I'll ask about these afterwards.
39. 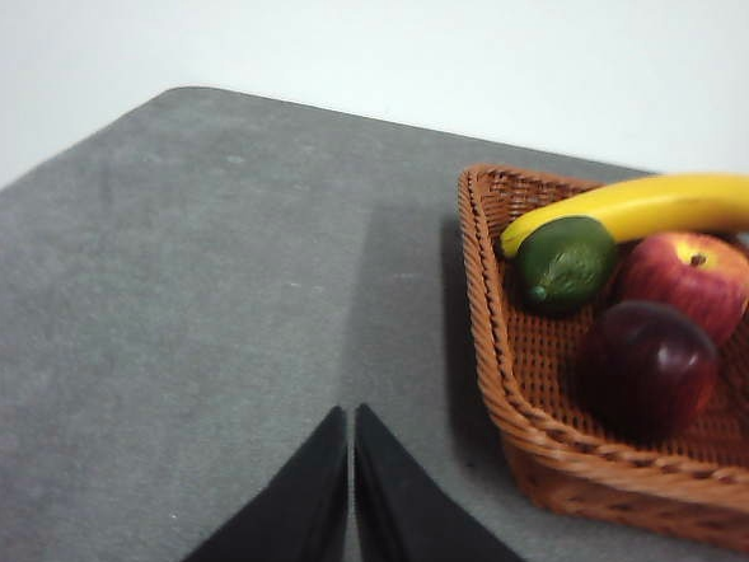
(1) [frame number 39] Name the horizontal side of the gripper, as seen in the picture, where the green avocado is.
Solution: right
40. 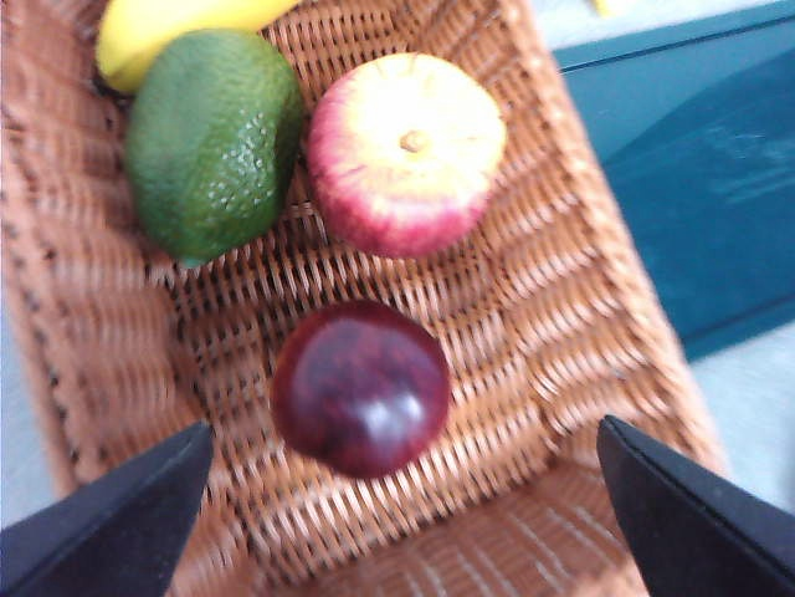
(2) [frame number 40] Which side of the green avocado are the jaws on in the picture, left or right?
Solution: right
